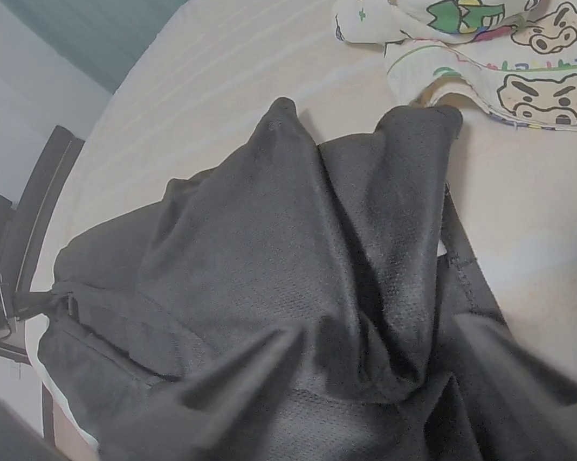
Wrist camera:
The camera sees the spot at <220, 64> at a depth of 331 mm.
Measured point to point, the spot at <163, 169> and the spot at <365, 49> are 240 mm apart.
Of the spot at <365, 49> and the spot at <363, 177>, the camera is closer to the spot at <363, 177>.
The actual distance between the spot at <431, 169> and the spot at <363, 177> is close to 44 mm.
Checking the spot at <214, 128> against the spot at <521, 121>, the farther from the camera turns out to be the spot at <214, 128>.
The distance from the camera to the spot at <431, 169> is 105 mm.
